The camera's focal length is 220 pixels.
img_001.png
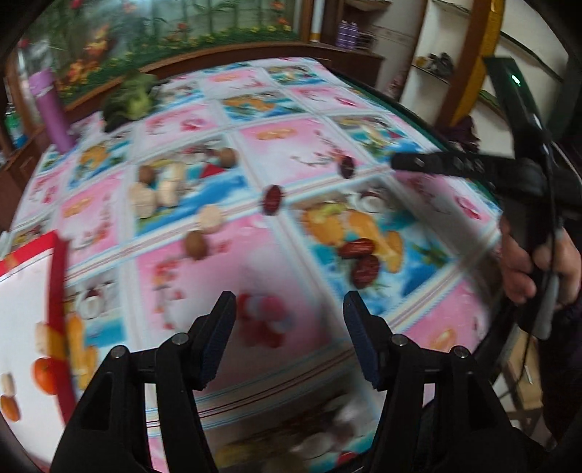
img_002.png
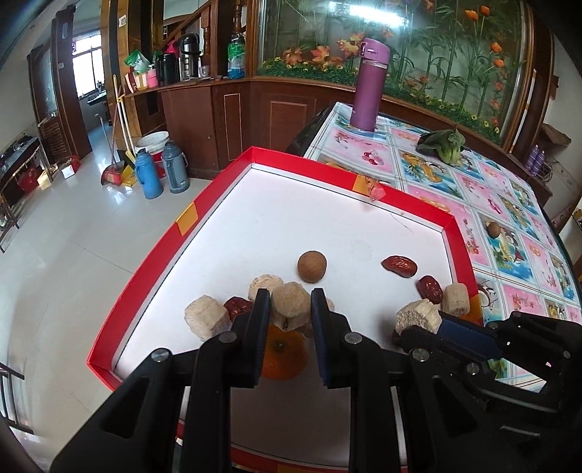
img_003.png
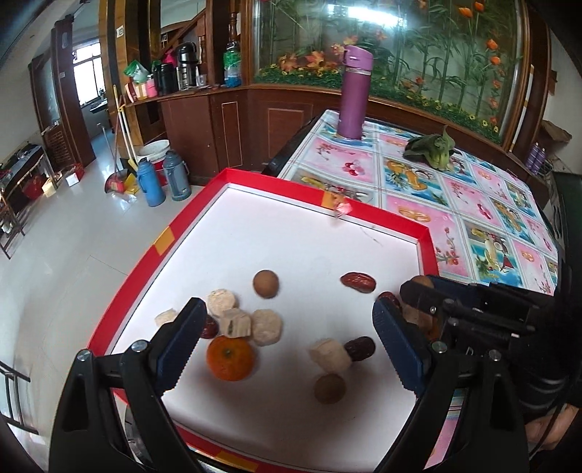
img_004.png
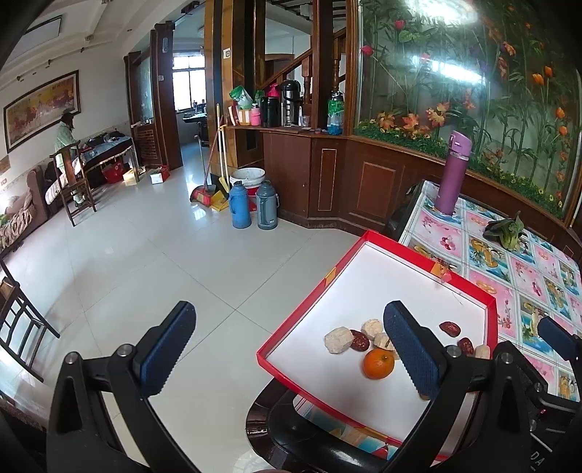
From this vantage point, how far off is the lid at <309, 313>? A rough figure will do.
10 in.
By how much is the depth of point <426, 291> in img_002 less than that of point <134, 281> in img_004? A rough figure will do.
43 in.
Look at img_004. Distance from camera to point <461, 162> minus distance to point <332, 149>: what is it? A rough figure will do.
-39 in.
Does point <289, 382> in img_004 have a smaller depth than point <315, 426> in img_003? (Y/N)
N.
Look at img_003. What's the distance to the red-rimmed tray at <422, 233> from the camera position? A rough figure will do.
9 in.
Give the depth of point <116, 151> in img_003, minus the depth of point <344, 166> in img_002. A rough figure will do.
45 in.
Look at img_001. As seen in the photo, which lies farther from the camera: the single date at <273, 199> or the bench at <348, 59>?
The bench.
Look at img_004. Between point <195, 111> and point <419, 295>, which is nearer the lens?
Point <419, 295>.
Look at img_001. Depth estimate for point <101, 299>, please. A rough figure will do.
5 in.
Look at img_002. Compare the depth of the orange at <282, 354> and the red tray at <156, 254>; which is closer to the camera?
The orange.
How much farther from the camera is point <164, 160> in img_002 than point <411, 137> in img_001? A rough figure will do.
37 in.
